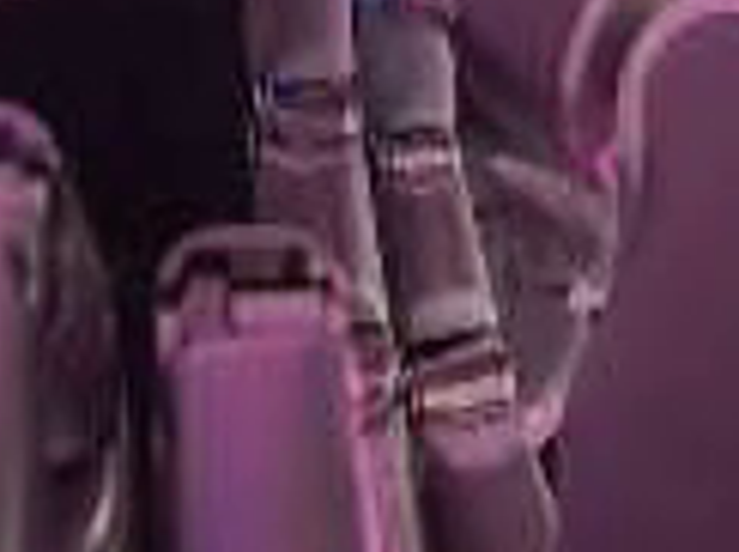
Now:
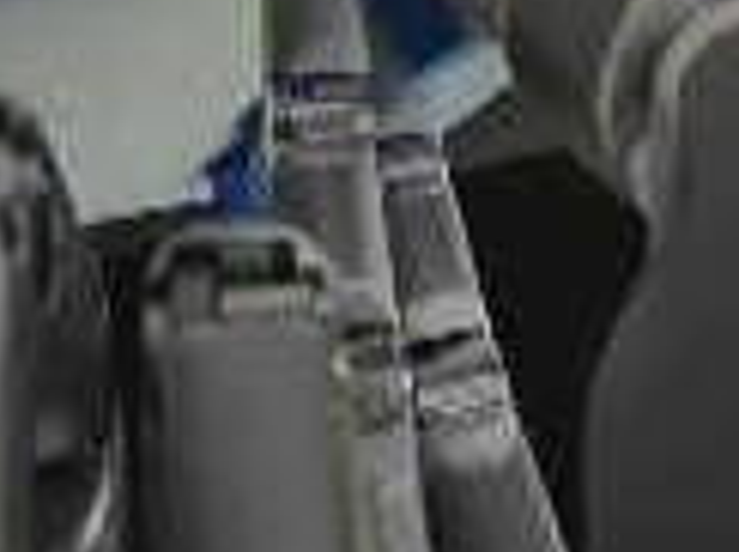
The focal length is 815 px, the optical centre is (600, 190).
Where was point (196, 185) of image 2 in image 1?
out of view
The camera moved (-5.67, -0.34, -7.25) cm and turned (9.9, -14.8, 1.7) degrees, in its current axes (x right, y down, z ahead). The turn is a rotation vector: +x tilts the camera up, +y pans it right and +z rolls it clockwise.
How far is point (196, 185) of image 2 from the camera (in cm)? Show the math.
Match in image 1: out of view, so can't triangulate
Estimated depth ≈ 27.2 cm
